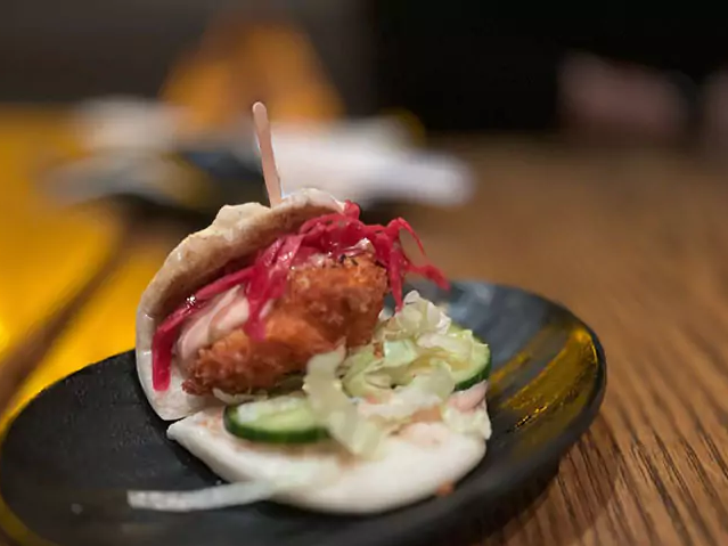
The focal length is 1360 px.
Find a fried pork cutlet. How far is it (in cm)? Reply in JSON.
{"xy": [296, 326], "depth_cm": 42.5}
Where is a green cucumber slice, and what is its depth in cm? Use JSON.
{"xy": [275, 421], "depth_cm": 41.2}
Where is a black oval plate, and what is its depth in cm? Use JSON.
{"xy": [268, 543], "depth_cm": 38.0}
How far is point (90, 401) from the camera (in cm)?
45.5
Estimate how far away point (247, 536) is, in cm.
38.5
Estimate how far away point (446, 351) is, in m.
0.448
